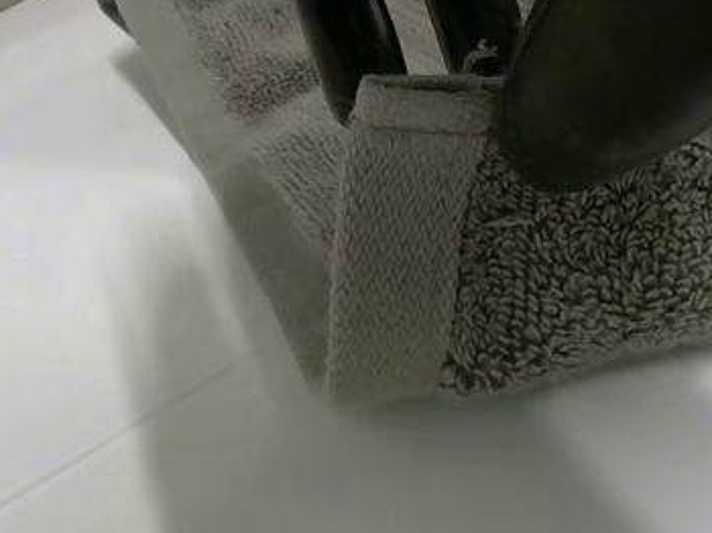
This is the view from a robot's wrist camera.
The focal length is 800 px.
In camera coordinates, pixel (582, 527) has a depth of 12.5 cm.
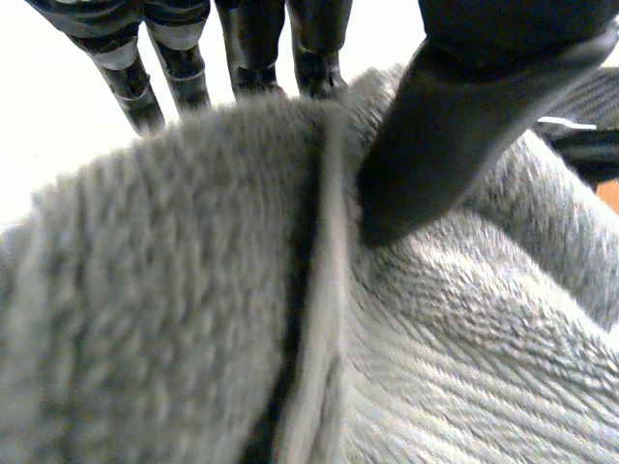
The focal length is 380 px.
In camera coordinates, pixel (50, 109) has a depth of 53.9 cm.
